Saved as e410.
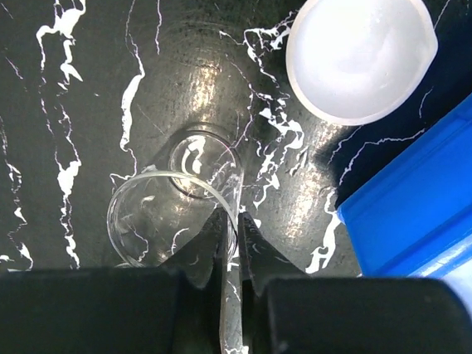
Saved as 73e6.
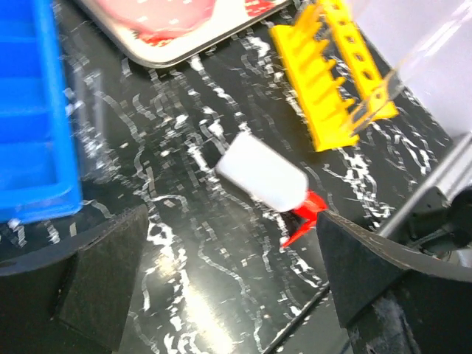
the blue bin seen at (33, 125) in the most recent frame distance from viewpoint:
283 mm
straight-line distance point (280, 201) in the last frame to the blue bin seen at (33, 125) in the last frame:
274 mm
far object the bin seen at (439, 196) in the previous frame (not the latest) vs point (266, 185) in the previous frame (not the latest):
point (266, 185) in the previous frame (not the latest)
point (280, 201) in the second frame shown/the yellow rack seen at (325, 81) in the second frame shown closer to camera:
point (280, 201) in the second frame shown
